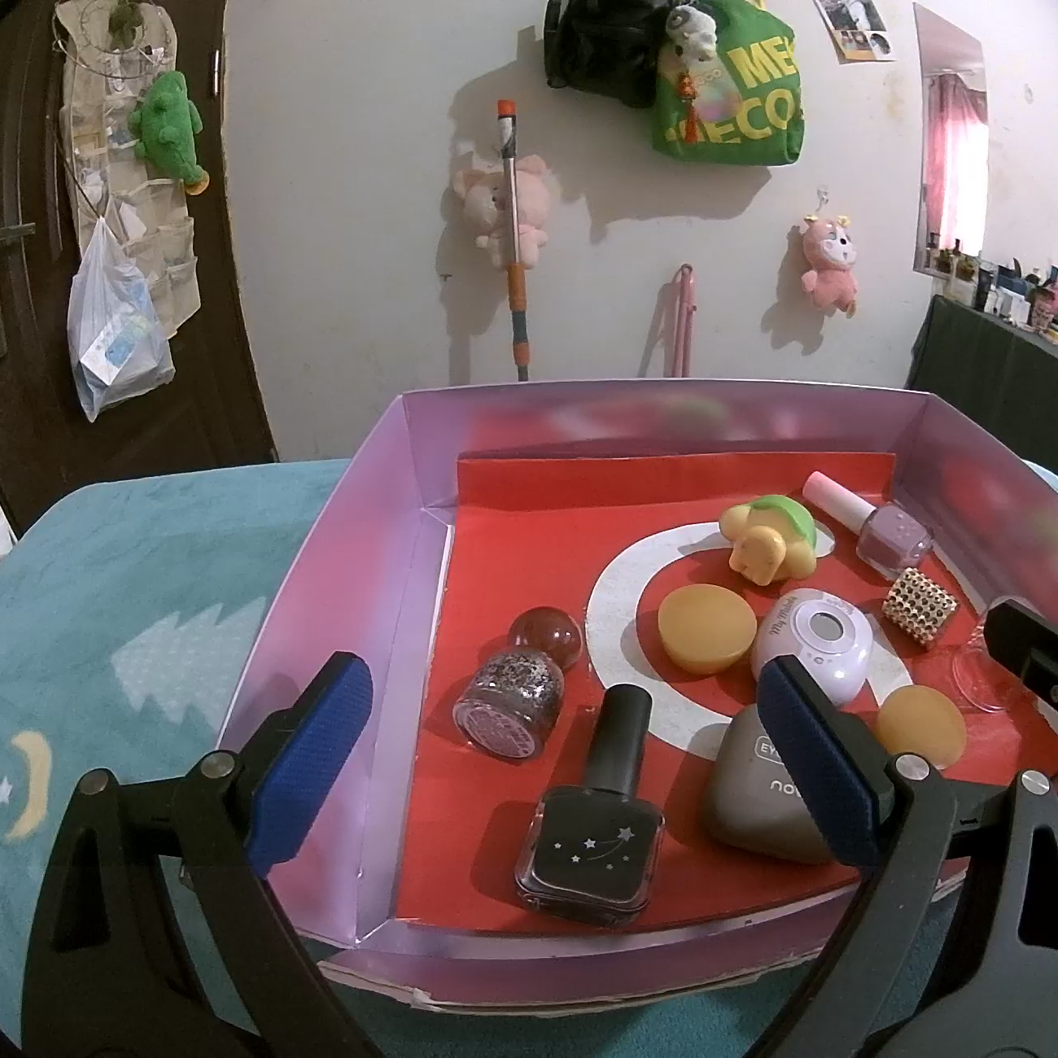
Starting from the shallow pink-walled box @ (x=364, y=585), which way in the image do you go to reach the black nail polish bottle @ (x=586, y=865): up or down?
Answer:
Down
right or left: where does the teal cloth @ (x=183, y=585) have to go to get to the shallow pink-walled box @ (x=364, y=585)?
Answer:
Right
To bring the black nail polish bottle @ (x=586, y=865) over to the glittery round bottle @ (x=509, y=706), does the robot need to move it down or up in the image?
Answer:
Up
